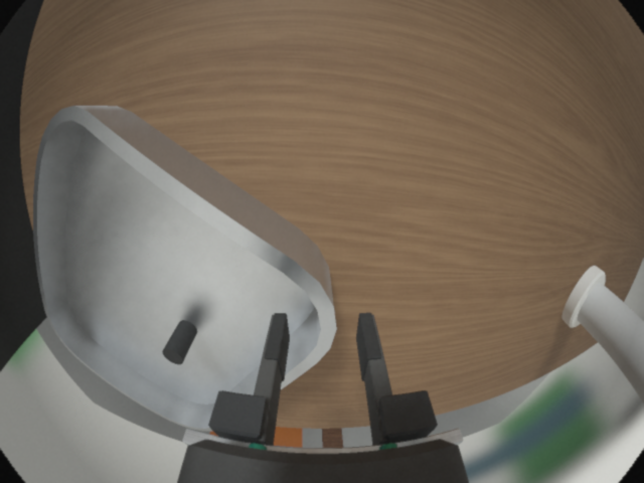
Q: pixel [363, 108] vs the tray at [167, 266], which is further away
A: tray at [167, 266]
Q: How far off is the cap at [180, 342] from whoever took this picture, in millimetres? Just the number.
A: 136
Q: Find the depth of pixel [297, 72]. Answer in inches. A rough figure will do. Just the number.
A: 4
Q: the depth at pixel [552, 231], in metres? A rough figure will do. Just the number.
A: 0.14
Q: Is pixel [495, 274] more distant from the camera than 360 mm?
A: Nope.
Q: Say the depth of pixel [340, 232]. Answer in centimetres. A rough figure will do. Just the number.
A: 13
